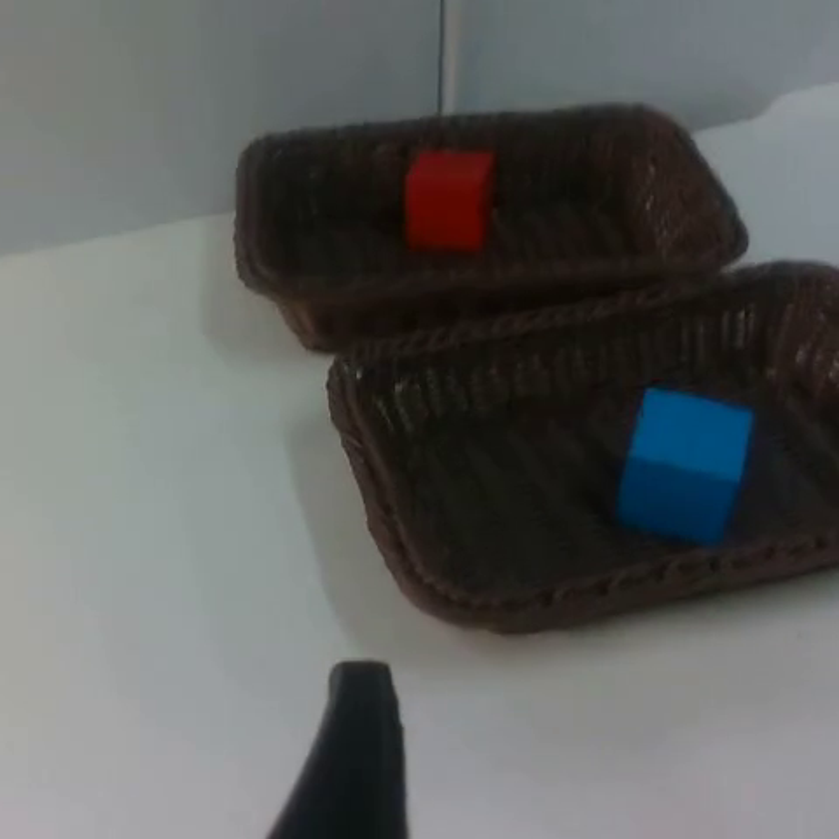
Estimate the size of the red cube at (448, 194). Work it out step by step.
Physical span ≈ 6.2 cm
Edge pixels: (447, 248), (450, 152)
Span in the image = √((450 - 447)² + (248 - 152)²) = 96 px
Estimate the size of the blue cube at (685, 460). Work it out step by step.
Physical span ≈ 6.8 cm
Edge pixels: (667, 536), (701, 398)
Span in the image = √((701 - 667)² + (536 - 398)²) = 142 px
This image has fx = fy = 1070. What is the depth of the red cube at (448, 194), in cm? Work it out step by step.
Depth = focal length × physical span / span in the image = 1070 × 6.2 / 96 = 69.1 cm
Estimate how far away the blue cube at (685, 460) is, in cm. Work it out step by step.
Depth = focal length × physical span / span in the image = 1070 × 6.8 / 142 = 51.2 cm
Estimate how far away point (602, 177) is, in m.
0.737
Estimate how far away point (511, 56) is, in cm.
77.6
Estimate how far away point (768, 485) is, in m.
0.544
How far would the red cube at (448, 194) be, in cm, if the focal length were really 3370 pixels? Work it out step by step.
Depth = focal length × physical span / span in the image = 3370 × 6.2 / 96 = 217.6 cm
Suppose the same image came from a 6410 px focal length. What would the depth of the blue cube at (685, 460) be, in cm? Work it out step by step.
Depth = focal length × physical span / span in the image = 6410 × 6.8 / 142 = 307.0 cm
